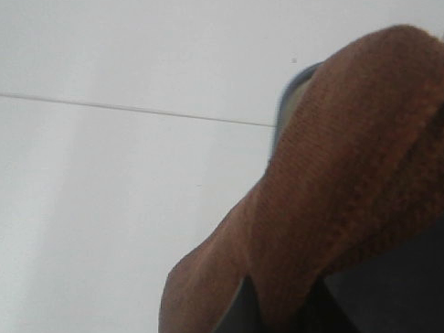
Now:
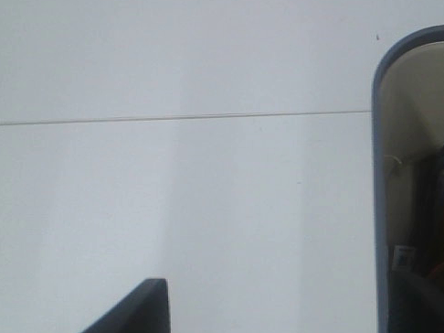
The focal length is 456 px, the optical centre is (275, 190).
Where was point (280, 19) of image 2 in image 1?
[201, 25]
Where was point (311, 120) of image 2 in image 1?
[219, 127]
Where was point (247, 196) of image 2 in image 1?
[145, 193]
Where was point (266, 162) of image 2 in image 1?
[169, 162]
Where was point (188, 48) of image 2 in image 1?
[102, 34]
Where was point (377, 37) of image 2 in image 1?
[294, 60]
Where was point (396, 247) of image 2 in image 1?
hidden
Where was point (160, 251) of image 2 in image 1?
[42, 239]
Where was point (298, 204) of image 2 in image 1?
[196, 207]
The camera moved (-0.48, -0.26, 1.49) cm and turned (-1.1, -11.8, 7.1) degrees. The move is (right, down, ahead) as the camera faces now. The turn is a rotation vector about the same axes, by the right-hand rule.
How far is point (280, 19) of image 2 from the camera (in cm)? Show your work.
Match in image 1: (201, 25)
Lens distortion: small
Without the rotation = (201, 25) rotated by (1.1, 11.8, -7.1) degrees = (275, 22)
Parallax in x = 275 − 280 = -5 px, too small to triangulate
Estimated depth ≈ 58.0 cm
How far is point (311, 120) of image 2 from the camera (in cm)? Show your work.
Match in image 1: (219, 127)
Lens distortion: small
Without the rotation = (219, 127) rotated by (1.1, 11.8, -7.1) degrees = (305, 120)
Parallax in x = 305 − 311 = -6 px, too small to triangulate
Estimated depth ≈ 52.8 cm
